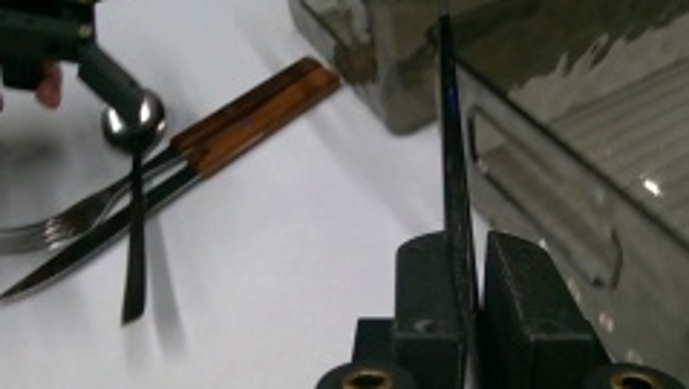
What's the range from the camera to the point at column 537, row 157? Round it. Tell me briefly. Around 0.20m.
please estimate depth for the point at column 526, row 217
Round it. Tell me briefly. It's 0.23m away.
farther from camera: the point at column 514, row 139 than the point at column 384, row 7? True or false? false
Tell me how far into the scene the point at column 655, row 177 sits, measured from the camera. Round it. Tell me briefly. Approximately 0.27m.
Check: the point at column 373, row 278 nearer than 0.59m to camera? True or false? true
